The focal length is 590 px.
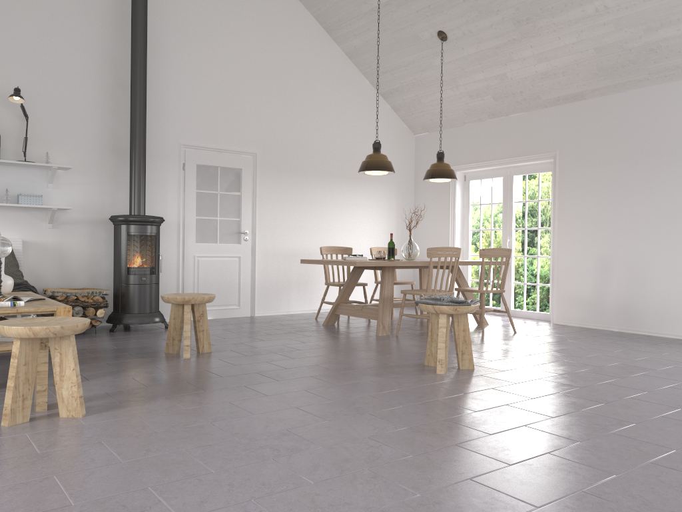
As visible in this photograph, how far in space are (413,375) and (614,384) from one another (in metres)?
1.31

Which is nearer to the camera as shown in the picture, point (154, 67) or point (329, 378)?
point (329, 378)

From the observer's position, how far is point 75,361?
298 centimetres

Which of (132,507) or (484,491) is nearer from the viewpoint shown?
(132,507)

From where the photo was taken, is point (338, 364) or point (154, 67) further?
point (154, 67)

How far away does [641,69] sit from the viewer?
614cm

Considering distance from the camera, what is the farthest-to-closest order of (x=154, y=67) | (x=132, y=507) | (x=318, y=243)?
1. (x=318, y=243)
2. (x=154, y=67)
3. (x=132, y=507)

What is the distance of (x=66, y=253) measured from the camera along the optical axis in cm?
616

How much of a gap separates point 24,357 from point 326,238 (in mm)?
5503

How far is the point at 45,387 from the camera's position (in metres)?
3.05

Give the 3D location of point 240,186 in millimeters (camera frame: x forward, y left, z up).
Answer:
(7378, 1260, 869)

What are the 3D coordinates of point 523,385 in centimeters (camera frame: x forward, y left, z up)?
(382, -118, -83)

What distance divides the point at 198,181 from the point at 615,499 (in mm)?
5916

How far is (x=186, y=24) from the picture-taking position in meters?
6.90

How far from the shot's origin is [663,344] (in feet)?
18.5

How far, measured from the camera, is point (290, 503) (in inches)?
78.5

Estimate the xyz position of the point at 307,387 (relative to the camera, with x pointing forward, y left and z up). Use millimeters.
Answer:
(3686, 210, -817)

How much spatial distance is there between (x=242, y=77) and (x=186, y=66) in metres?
0.73

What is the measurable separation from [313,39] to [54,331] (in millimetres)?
6185

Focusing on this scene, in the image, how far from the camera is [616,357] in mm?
4908

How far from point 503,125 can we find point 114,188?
490 centimetres

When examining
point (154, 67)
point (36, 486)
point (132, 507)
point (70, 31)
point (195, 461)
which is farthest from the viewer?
point (154, 67)

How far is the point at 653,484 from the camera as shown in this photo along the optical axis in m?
2.20
